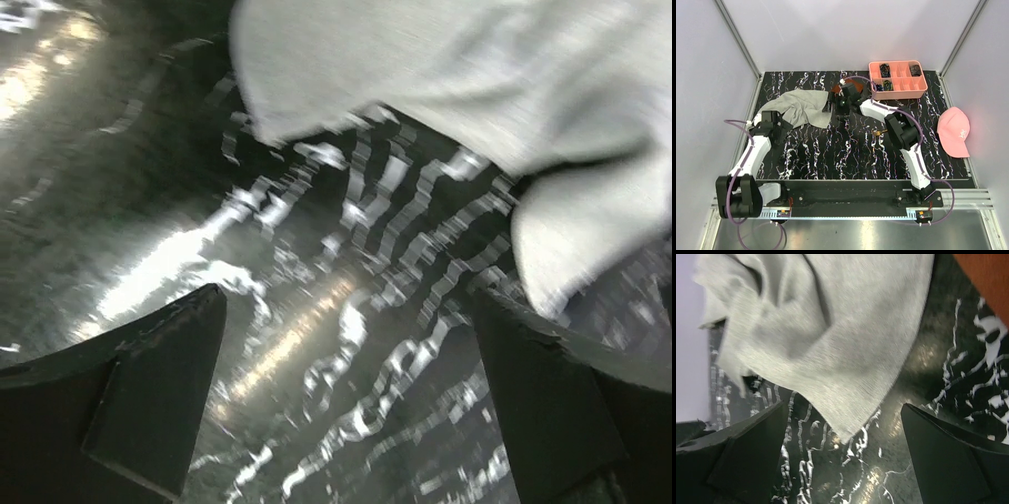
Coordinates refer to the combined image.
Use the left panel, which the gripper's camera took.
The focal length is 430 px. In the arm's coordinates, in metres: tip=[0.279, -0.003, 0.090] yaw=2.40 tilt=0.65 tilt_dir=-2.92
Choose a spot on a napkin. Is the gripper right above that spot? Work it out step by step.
Napkin: at (500, 71)
Spot straight below the gripper: (289, 228)
Error right in the image ≈ 0.097 m
Error up in the image ≈ 0.076 m
Image right, in the arm's axes = (cos(yaw), sin(yaw)) = (cos(2.40), sin(2.40)) = (-0.737, 0.675)
Image up, in the arm's axes = (-sin(yaw), cos(yaw)) = (-0.675, -0.737)
Move = error right * image right + error up * image up = 0.097 * (-0.737, 0.675) + 0.076 * (-0.675, -0.737) = (-0.123, 0.009) m
New position = tip + move = (0.279, -0.003) + (-0.123, 0.009) = (0.156, 0.006) m
Length of the move = sqrt((-0.123)^2 + 0.009^2) = 0.123 m
Lined up (within 0.02 m)? 0.123 >= 0.02, so no
